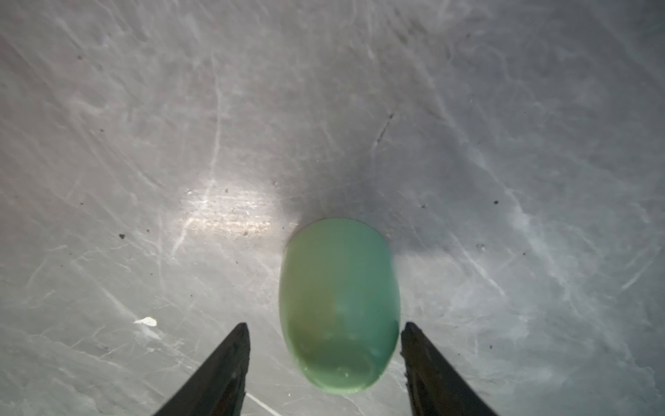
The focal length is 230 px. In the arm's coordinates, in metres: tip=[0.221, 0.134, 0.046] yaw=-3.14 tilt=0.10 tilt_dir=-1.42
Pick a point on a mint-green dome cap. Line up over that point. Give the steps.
Mint-green dome cap: at (340, 306)
Where the gripper would land: (326, 336)
Offset right in the picture: about 0.005 m
Offset up in the picture: about 0.016 m
Picture right, in the arm's axes = (cos(yaw), sin(yaw)) = (cos(-3.14), sin(-3.14)) = (-1.000, -0.002)
Picture up, in the arm's axes = (-sin(yaw), cos(yaw)) = (0.002, -1.000)
Move = offset right * picture right + offset up * picture up = 0.005 * (-1.000, -0.002) + 0.016 * (0.002, -1.000) = (-0.005, -0.016) m
Goal = tip + move = (0.221, 0.134) + (-0.005, -0.016) = (0.216, 0.118) m
Distance to move = sqrt((-0.005)^2 + (-0.016)^2) = 0.017 m
Lined up to begin with (within 0.02 m)? 0.017 < 0.02, so yes
